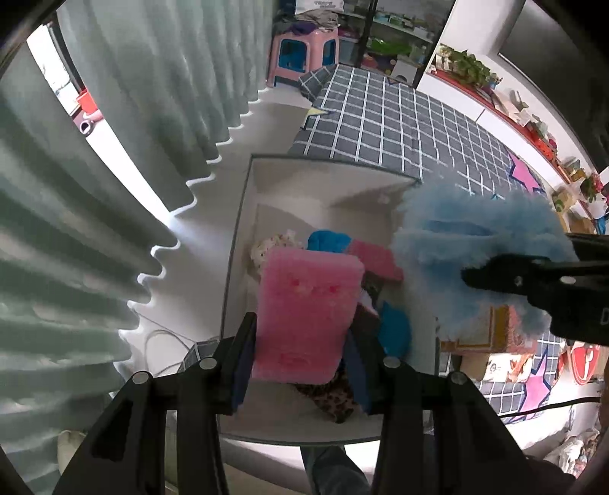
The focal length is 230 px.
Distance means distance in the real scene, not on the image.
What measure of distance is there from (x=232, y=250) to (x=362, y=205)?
200 mm

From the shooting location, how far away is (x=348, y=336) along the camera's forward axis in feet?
0.321

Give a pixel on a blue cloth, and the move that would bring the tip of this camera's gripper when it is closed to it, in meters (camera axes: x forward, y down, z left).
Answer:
[329,240], offset (0.094, -0.053, -0.030)

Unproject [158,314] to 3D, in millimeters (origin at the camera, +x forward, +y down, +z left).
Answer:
(767, 212, 540)

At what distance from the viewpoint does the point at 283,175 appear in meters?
0.263

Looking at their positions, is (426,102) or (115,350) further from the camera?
(115,350)

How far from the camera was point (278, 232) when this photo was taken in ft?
1.003

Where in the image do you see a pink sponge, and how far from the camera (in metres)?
(306, 316), 0.096 metres

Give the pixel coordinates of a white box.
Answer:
(244,236)

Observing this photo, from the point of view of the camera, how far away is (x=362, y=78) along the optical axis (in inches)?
17.27

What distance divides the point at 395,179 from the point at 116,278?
80.5 cm

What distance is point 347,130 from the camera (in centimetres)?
37.5

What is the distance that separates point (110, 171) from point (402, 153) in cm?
66.4

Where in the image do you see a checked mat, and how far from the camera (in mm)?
[411,130], 397 mm

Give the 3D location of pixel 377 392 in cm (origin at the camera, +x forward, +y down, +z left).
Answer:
(6.5, 4.4, -2.6)

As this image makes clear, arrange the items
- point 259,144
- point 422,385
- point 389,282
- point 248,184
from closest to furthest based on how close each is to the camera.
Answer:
point 422,385
point 248,184
point 389,282
point 259,144

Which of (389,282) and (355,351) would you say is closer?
(355,351)

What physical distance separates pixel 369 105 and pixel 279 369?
0.513 m

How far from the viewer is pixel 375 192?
284 mm

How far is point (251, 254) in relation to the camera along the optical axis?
231 millimetres

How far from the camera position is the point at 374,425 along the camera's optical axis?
0.593 feet
